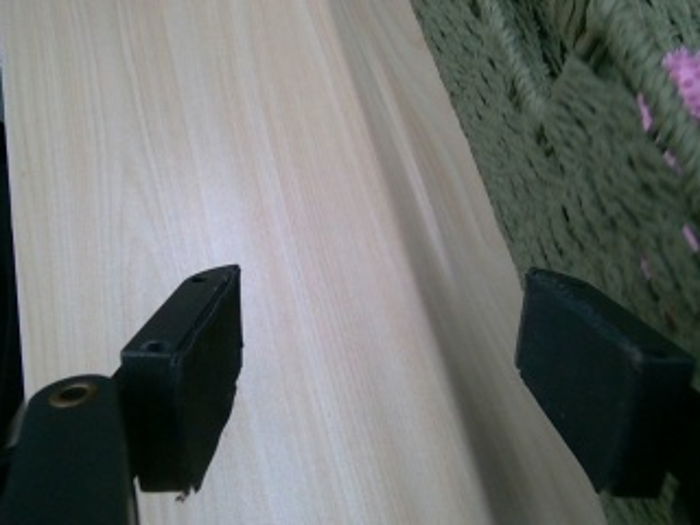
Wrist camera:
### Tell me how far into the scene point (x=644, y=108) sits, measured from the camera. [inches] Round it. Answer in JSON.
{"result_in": 4}

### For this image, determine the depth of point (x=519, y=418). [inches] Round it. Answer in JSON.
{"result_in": 8}

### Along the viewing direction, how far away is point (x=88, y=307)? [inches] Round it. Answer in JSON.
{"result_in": 9}

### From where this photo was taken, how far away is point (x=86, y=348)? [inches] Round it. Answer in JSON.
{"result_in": 9}

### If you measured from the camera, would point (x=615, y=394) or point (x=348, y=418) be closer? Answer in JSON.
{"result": "point (x=615, y=394)"}

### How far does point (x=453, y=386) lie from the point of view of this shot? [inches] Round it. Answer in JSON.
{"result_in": 8}

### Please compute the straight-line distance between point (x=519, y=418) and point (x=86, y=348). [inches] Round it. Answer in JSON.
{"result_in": 8}

